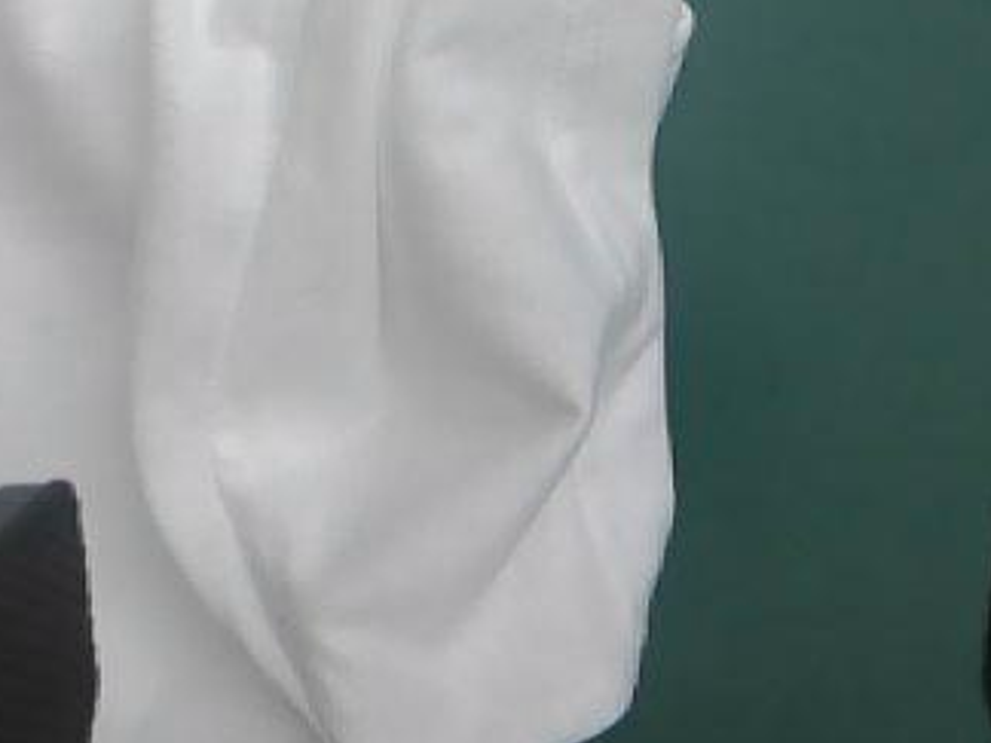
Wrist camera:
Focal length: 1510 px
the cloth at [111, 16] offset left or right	2.9 in left.
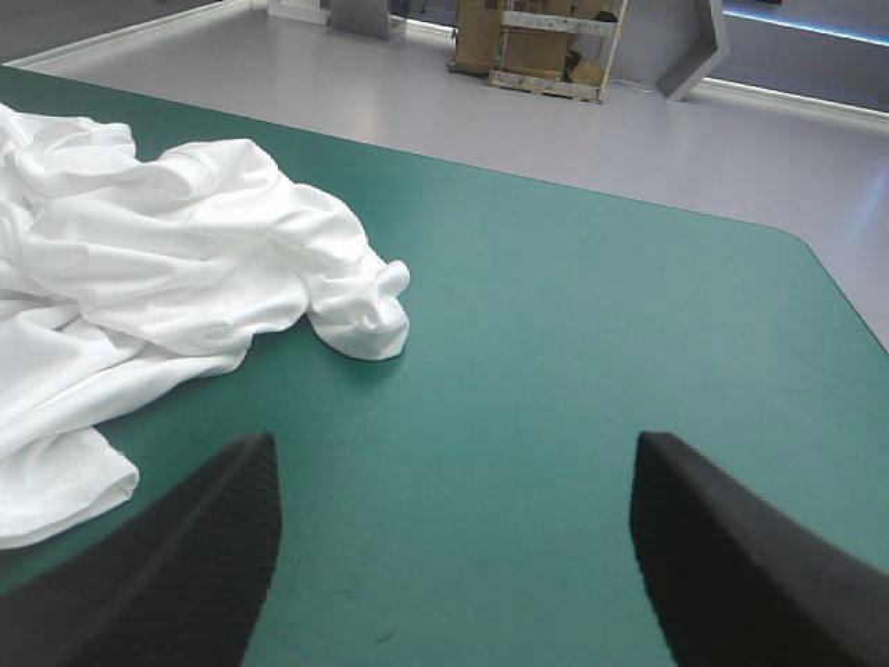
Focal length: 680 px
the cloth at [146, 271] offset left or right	6.2 in left.
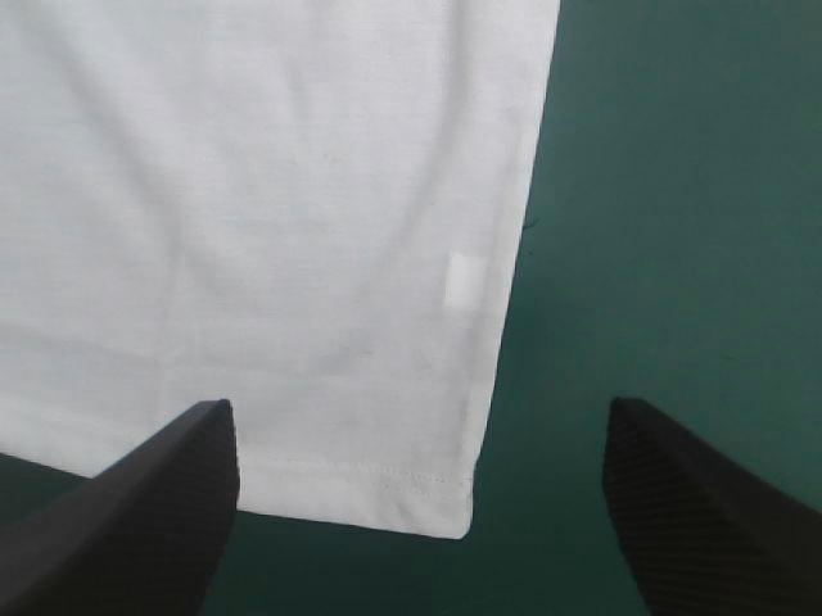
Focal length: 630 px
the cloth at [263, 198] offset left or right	2.2 in left.
